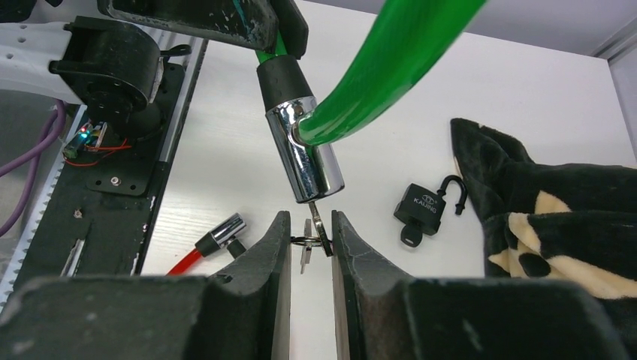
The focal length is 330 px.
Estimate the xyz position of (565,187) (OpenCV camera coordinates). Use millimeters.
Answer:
(271, 7, 351)

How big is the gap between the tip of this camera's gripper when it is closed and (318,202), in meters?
0.271

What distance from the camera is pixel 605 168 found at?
14.31 inches

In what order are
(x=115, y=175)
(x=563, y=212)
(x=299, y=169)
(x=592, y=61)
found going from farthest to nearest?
(x=592, y=61) → (x=115, y=175) → (x=563, y=212) → (x=299, y=169)

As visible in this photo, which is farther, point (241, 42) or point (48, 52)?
point (48, 52)

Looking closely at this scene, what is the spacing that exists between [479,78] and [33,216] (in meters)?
0.649

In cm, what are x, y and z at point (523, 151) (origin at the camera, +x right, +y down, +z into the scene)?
(30.3, -4.3, 47.1)

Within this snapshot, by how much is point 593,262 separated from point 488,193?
15.2 cm

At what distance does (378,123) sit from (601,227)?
27.9 centimetres

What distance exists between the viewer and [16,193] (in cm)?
37.3

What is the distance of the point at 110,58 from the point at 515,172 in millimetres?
470

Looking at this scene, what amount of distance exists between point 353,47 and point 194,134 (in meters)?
0.283

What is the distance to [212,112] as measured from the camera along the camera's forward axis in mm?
447

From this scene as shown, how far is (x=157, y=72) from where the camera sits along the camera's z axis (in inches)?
13.28

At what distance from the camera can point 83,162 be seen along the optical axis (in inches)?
15.31

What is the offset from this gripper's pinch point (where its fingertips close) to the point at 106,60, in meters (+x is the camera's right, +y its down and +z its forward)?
(-0.191, -0.127, 0.144)

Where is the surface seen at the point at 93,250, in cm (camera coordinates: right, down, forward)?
(-25.1, 7.8, 36.1)

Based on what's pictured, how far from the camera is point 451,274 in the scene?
409mm

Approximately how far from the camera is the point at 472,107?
51.0cm

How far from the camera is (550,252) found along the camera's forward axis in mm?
320

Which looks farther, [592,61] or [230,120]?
[592,61]

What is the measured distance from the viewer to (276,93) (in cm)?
12.3

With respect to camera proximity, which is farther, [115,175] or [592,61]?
[592,61]

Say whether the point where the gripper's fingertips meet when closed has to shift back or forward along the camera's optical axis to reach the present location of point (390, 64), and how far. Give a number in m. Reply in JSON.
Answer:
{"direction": "back", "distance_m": 0.095}

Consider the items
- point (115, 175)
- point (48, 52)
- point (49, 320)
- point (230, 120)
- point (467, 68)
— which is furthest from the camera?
point (467, 68)

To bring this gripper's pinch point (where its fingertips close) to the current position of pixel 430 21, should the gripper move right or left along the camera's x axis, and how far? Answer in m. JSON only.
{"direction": "right", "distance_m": 0.017}

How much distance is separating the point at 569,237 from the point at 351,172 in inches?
9.69
